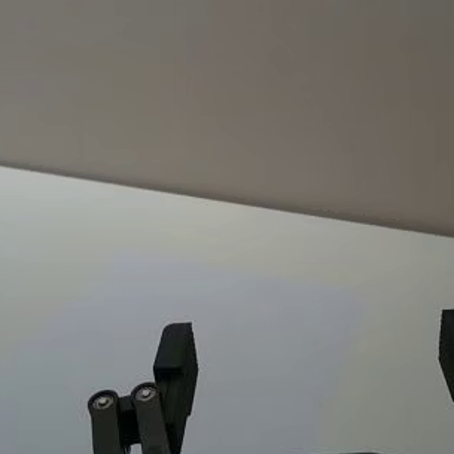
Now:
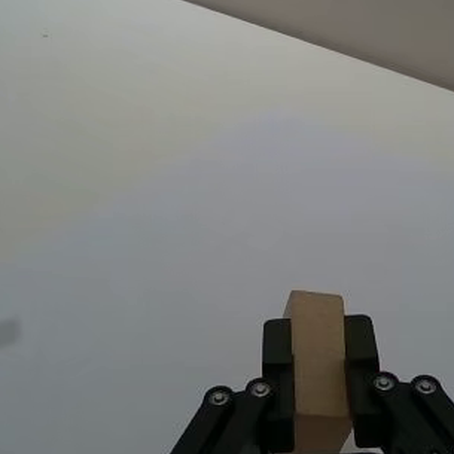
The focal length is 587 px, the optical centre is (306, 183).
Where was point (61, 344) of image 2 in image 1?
out of view
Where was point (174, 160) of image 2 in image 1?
[59, 309]
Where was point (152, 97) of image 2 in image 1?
[31, 262]
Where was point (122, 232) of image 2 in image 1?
[29, 373]
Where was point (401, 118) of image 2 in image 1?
[231, 238]
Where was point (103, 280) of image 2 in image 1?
[22, 411]
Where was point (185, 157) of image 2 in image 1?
[67, 305]
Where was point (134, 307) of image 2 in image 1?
[50, 423]
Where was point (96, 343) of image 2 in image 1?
out of view
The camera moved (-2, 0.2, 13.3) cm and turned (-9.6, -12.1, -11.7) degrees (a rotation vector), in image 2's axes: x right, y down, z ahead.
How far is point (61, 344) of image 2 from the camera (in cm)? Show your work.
Match in image 1: out of view, so can't triangulate
Estimated depth ~ 22.7 cm
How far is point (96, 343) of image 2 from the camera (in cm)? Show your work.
Match in image 1: out of view, so can't triangulate
Estimated depth ~ 23.0 cm
